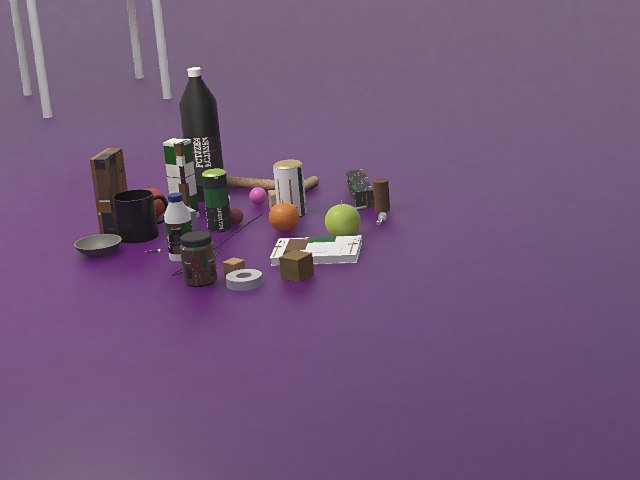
Prompt: Measure the bowl at pixel <98, 245> to the box at pixel <108, 185>, straight line. Report lengths in m.
Response: 0.14

Prompt: distance from camera to the spot at pixel <237, 135> (m)?
Response: 3.96

Prompt: Estimate the camera's range to the cylinder at pixel <381, 195>. Report lengths in m.
Response: 3.17

Prompt: Assess if the spot at pixel <268, 462> is at a larger distance from the camera than the spot at pixel <95, 216>.
Response: No

Prompt: How far from the camera would you say the box at pixel <108, 185> is (m)?
Response: 3.15

Prompt: How far does the camera sit from the bowl at pixel <98, 245> (m)?
Response: 3.10

Prompt: Tell me the distance from the viewpoint to the spot at pixel <49, 42>. Report lengths in m.
Response: 5.64

Prompt: Is the spot at pixel <278, 222> further away from the camera than the spot at pixel <557, 344>?
Response: Yes

